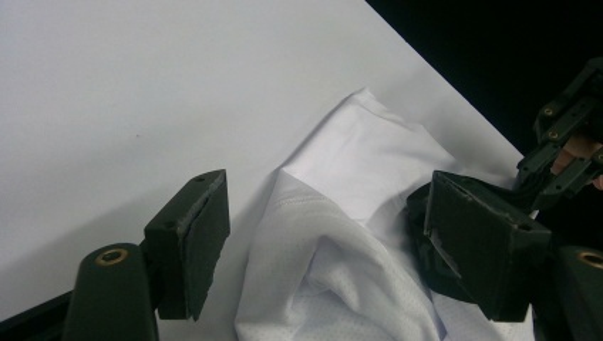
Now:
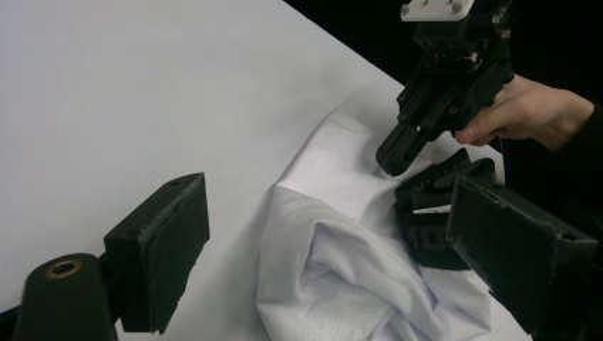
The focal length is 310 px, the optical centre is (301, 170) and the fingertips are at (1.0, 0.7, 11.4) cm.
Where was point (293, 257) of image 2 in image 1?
[288, 273]
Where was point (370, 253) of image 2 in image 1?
[383, 280]
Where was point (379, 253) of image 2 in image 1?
[392, 281]
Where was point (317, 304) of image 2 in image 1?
[310, 327]
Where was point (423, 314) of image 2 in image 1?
out of view
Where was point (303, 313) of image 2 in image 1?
[291, 335]
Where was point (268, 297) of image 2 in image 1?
[250, 316]
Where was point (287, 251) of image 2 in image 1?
[282, 262]
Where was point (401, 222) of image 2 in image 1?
[412, 235]
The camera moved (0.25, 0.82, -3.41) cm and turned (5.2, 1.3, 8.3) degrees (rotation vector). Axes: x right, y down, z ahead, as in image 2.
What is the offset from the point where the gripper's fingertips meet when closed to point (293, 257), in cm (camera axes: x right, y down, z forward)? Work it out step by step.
In image 1: (288, 273)
Lens distortion: small
With the camera's turn undone = (288, 273) rotated by (-5.2, -1.3, -8.3) degrees = (298, 307)
Parallax in y = 307 - 257 = 50 px
Pixels from centre = 307 - 170 = 137 px
Depth = (focal length × move down - pixels from centre × move ahead) / parallax = (310 × 0.82 - 137 × (-3.41)) / 50 = (254.2 - (-467.17)) / 50 = 721.37 / 50 = 14.4 cm
Right of the camera = (x - centre x) × depth / focal length = (293 - 301) × 14.4 / 310 = -0.4 cm
Down from the camera = (y - centre y) × depth / focal length = (257 - 170) × 14.4 / 310 = 4.0 cm
Offset = (right, down, depth) - fingertips = (-0.4, 4.0, 14.4) - (1.0, 0.7, 11.4) = (-1.4, 3.3, 3.0) cm
Between the fingers? no
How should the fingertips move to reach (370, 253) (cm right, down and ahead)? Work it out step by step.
In image 1: (383, 280)
Lens distortion: small
With the camera's turn undone = (383, 280) rotated by (-5.2, -1.3, -8.3) degrees = (396, 299)
Parallax in y = 299 - 253 = 46 px
Pixels from centre = 299 - 170 = 129 px
Depth = (focal length × move down - pixels from centre × move ahead) / parallax = (310 × 0.82 - 129 × (-3.41)) / 46 = (254.2 - (-439.89)) / 46 = 694.09 / 46 = 15.1 cm
Right of the camera = (x - centre x) × depth / focal length = (370 - 301) × 15.1 / 310 = 3.4 cm
Down from the camera = (y - centre y) × depth / focal length = (253 - 170) × 15.1 / 310 = 4.0 cm
Offset = (right, down, depth) - fingertips = (3.4, 4.0, 15.1) - (1.0, 0.7, 11.4) = (2.4, 3.3, 3.7) cm
Between the fingers? no
